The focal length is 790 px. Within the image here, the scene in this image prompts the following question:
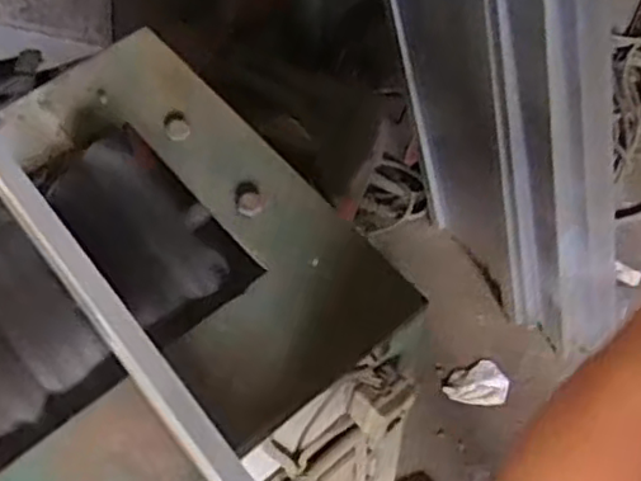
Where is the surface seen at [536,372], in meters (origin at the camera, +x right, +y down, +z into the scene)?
(0.407, 0.249, 1.479)

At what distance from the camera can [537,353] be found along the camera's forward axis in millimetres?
1495

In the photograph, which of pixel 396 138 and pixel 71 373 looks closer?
pixel 71 373

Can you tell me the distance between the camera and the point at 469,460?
139.4 cm

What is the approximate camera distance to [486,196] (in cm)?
155.5

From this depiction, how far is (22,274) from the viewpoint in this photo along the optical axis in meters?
0.787

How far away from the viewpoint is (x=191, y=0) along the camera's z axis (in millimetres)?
1602

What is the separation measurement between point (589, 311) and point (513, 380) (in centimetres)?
20.9

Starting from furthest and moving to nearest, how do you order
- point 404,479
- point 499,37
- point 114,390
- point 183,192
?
point 404,479, point 499,37, point 183,192, point 114,390

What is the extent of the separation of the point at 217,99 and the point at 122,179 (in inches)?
6.02

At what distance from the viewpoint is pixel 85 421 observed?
73.4 cm

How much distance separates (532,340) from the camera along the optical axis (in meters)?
1.508

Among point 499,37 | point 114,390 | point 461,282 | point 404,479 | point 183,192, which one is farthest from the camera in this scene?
point 461,282

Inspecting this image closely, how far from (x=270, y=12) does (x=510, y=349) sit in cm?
82.8

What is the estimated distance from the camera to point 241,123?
2.903 ft

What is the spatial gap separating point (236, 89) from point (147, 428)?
2.609 ft

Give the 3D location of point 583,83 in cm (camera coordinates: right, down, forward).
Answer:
(57.1, -34.2, 169.5)

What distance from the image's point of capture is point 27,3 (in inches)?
58.98

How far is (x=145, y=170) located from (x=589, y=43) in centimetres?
121.7

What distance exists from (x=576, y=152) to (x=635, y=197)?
15.7 centimetres

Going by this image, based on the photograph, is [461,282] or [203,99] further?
[461,282]

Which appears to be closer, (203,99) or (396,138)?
(203,99)

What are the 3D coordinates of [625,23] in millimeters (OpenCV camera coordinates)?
(679, -484, 1735)
